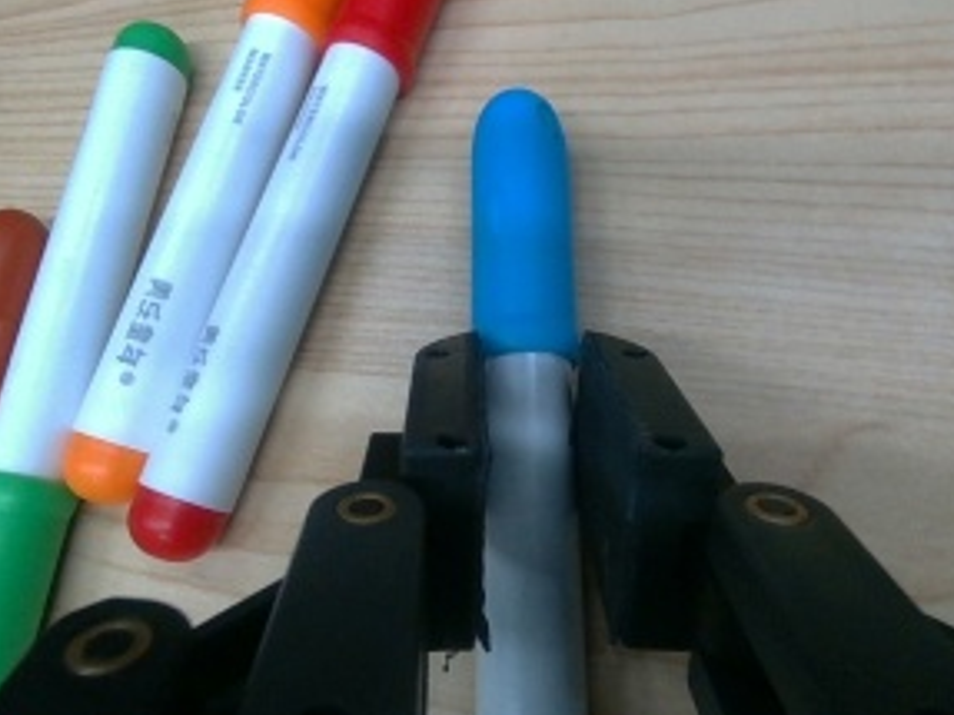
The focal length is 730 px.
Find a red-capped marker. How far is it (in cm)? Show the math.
Position in the image: (287, 251)
Edge pixels: (247, 238), (323, 270)
Size in pixels = √((323 - 247)² + (270 - 238)²) = 82 px
True size ≈ 1.3 cm
Distance = focal length × true size / size in pixels = 730 × 1.3 / 82 = 11.6 cm
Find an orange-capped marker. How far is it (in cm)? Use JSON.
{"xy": [187, 251], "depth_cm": 12.1}
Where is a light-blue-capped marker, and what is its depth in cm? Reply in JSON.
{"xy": [523, 234], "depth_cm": 9.7}
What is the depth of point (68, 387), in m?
0.12
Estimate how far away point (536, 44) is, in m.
0.14
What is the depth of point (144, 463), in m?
0.11
